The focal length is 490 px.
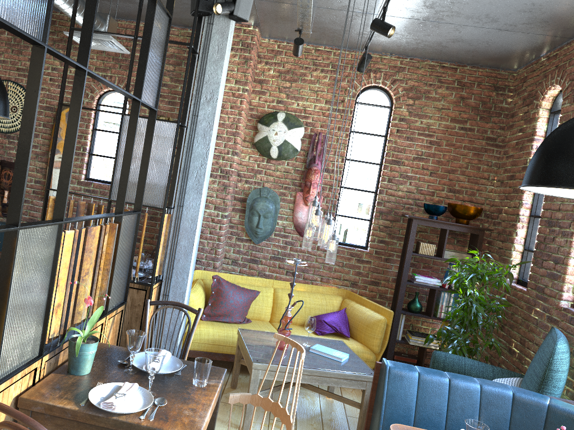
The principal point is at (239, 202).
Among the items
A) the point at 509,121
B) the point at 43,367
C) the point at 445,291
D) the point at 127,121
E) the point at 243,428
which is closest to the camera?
the point at 43,367

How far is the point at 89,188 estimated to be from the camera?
5.67 meters

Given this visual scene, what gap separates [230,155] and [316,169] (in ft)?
3.07

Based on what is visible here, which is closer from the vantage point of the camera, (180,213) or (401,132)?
(180,213)

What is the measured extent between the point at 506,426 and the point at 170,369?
6.09ft

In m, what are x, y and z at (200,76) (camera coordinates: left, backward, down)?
(0.32, -3.95, -1.01)

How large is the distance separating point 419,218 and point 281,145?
1.58 metres

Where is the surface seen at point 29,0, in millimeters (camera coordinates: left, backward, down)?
(704, -1652, -676)

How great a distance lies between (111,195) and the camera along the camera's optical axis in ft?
12.5

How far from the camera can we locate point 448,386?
9.11 ft

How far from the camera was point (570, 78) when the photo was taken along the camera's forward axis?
3.97 metres

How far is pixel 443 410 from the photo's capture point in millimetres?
2744

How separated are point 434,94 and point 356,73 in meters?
0.84

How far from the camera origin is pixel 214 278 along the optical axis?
15.4ft

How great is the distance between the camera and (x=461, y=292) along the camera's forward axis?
4.22 m

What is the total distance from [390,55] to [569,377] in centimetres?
340

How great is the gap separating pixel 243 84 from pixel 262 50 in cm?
59

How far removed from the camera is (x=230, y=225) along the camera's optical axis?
5.48 metres

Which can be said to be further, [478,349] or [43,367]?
[478,349]

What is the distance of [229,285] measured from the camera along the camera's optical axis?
4.72 metres

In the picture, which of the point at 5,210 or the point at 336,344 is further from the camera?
the point at 5,210

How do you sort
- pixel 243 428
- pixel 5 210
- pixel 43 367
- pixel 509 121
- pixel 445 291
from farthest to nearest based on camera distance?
pixel 5 210, pixel 509 121, pixel 445 291, pixel 243 428, pixel 43 367

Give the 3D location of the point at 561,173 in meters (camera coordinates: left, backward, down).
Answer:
(-0.99, -1.52, -0.09)
